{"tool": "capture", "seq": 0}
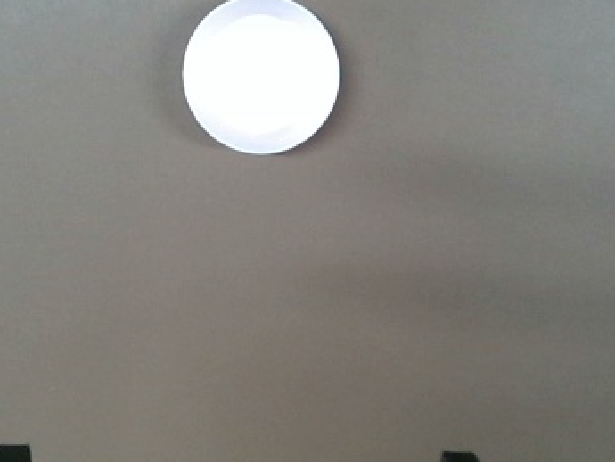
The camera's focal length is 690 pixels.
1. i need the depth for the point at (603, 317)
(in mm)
632
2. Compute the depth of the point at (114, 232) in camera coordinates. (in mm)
593
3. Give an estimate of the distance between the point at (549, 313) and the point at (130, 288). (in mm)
375
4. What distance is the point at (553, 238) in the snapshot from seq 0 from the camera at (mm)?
613
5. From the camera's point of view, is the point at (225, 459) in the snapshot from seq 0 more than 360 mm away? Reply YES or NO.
YES.
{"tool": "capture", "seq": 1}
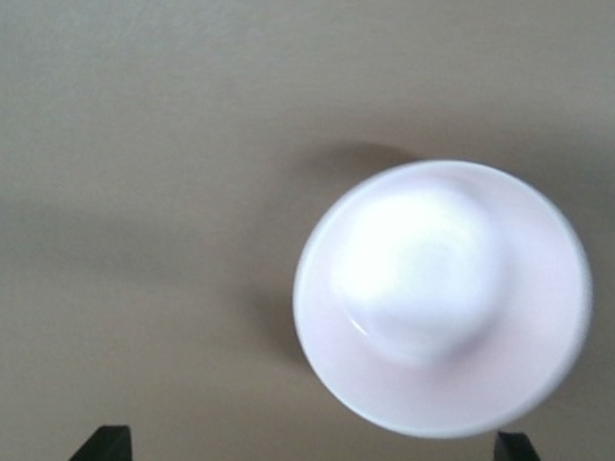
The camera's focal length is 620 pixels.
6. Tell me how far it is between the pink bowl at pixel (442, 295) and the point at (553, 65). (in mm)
116
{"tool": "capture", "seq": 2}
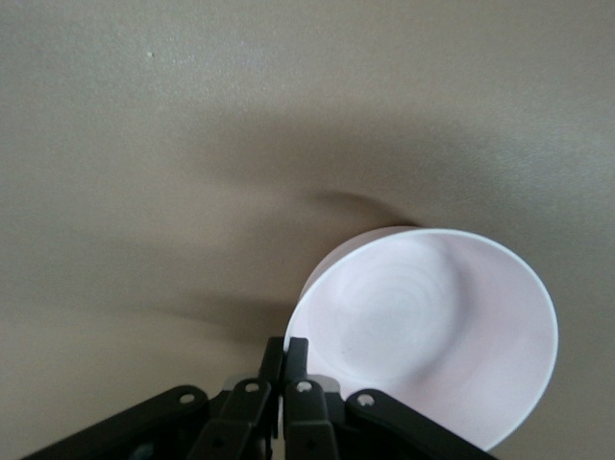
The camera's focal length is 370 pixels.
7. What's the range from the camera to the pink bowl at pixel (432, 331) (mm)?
192
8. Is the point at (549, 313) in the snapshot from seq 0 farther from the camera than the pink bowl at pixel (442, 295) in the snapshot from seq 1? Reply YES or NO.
YES.
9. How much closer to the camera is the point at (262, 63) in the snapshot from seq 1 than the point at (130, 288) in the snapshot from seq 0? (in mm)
329
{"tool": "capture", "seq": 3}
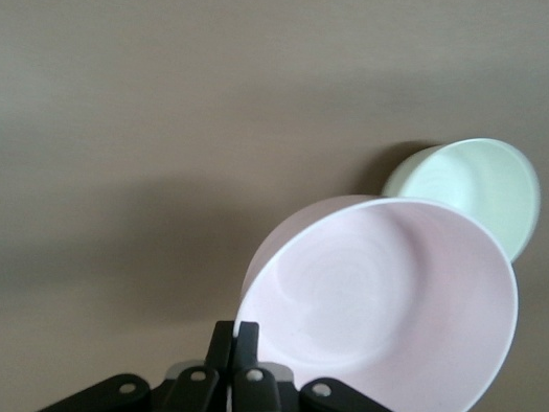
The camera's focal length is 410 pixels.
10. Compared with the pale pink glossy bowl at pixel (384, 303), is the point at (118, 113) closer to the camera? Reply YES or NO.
NO.
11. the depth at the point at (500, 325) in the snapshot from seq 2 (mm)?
171
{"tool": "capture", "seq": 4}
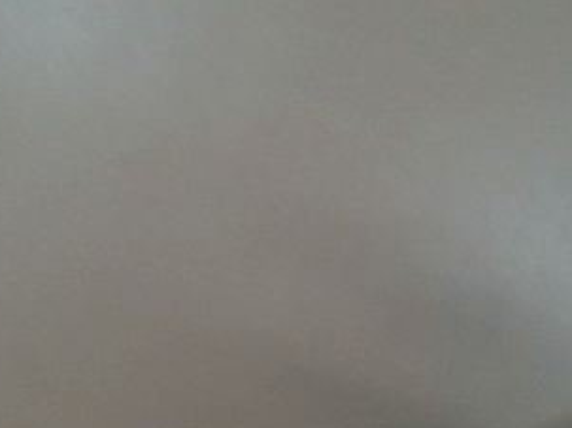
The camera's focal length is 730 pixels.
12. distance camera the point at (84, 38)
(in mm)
502
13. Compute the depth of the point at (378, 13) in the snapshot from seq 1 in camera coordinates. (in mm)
267
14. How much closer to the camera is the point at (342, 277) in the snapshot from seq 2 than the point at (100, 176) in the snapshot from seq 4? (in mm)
330
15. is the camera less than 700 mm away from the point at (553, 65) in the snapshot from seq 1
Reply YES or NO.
YES.
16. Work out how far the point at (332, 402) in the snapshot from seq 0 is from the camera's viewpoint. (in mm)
638
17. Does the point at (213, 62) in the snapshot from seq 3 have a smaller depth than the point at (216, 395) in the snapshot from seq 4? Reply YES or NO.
YES.
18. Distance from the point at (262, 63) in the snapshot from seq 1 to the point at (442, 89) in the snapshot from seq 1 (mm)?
81
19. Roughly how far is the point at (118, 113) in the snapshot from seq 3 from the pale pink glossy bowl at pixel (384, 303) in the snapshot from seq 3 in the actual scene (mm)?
211
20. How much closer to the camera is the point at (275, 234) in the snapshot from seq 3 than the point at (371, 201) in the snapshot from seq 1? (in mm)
102
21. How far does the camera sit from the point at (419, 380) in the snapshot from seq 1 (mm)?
286
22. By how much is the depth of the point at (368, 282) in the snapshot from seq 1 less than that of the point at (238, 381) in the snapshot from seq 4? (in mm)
243
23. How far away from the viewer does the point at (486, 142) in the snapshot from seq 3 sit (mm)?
281
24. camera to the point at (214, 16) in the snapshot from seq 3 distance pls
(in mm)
273
